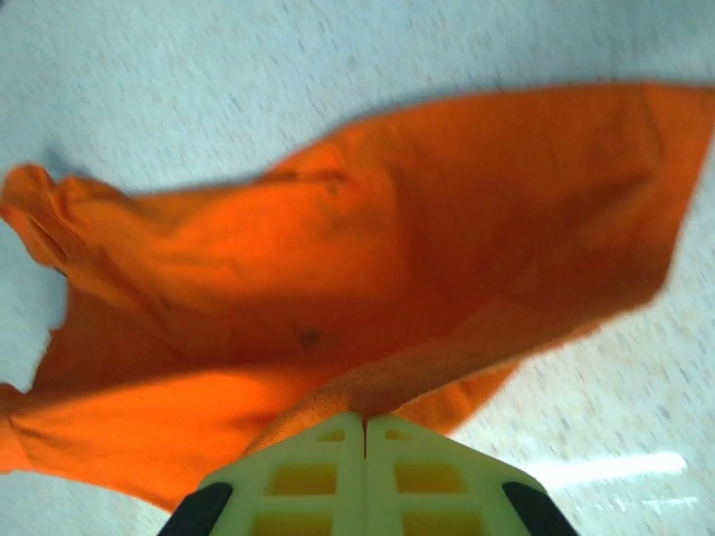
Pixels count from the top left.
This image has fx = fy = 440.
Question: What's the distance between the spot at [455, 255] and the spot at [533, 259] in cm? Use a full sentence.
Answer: The straight-line distance between the spot at [455, 255] and the spot at [533, 259] is 4.5 cm.

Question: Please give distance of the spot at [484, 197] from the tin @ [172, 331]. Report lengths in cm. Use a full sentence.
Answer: The camera can't see the tin from here.

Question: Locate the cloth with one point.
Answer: [392, 246]

